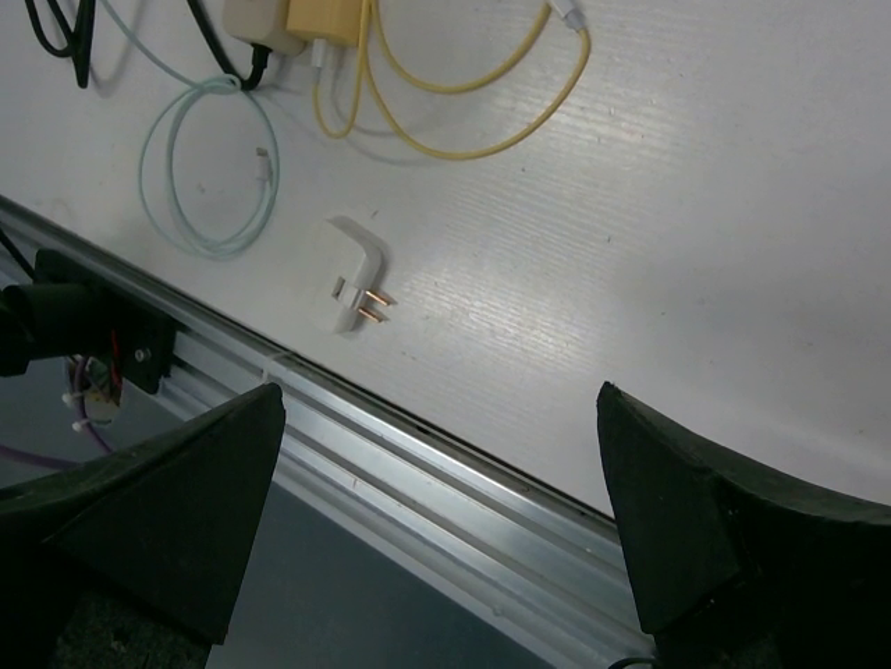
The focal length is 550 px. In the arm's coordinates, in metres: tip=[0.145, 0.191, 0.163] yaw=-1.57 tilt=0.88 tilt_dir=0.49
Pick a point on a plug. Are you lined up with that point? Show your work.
Plug: pixel (348, 254)
Going straight down, the gripper lands at: (598, 335)
Error right in the picture: about -0.150 m
Error up in the picture: about 0.042 m
Picture right, in the arm's axes = (cos(yaw), sin(yaw)) = (cos(-1.57), sin(-1.57)) = (0.001, -1.000)
Picture up, in the arm's axes = (-sin(yaw), cos(yaw)) = (1.000, 0.001)
Move = error right * picture right + error up * picture up = -0.150 * (0.001, -1.000) + 0.042 * (1.000, 0.001) = (0.042, 0.150) m
Target = tip + move = (0.145, 0.191) + (0.042, 0.150) = (0.187, 0.341) m
Distance to move = sqrt(0.042^2 + 0.150^2) = 0.156 m
Lined up (within 0.02 m)? 0.156 >= 0.02, so no
